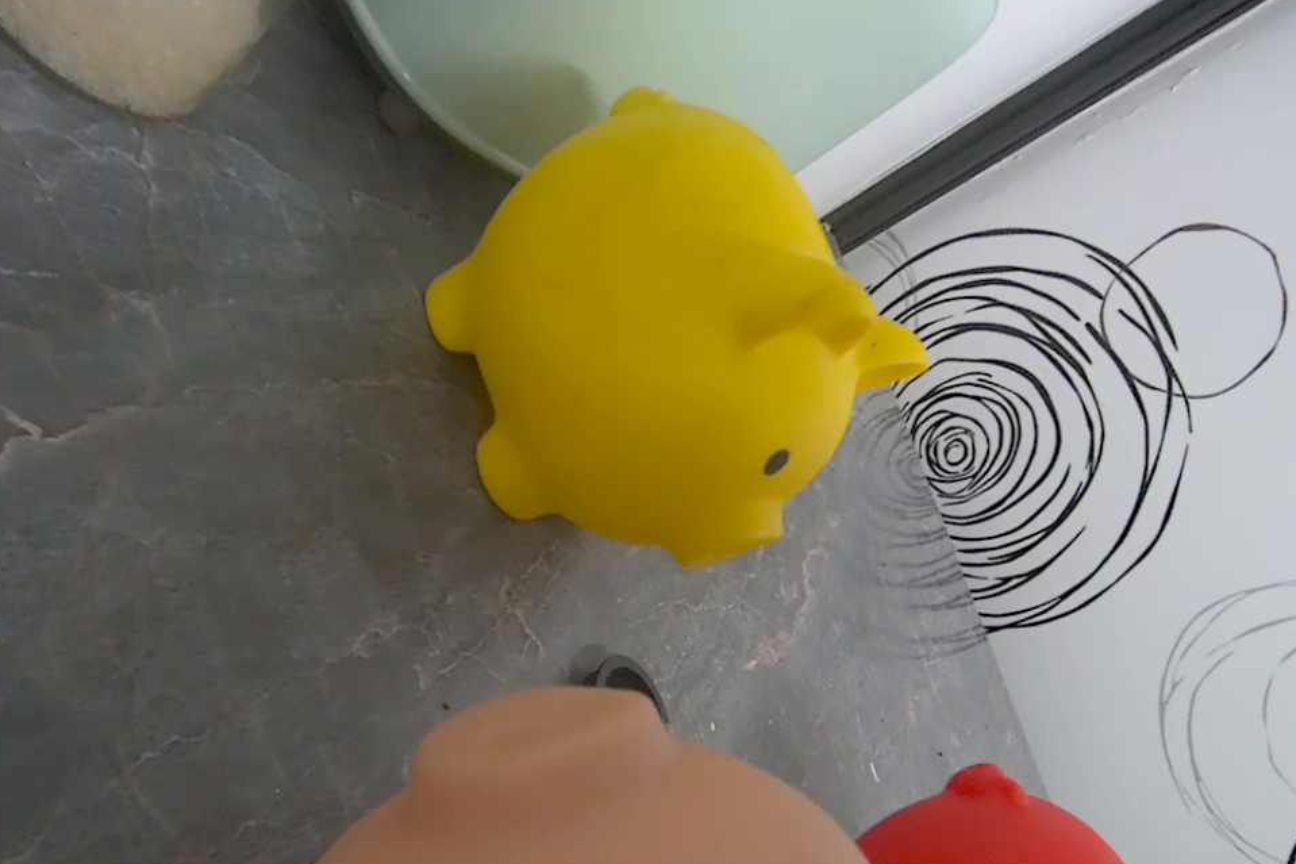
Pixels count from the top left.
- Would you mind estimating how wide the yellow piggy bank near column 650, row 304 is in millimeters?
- 107 millimeters
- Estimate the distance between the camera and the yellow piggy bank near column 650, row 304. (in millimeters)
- 221 millimeters
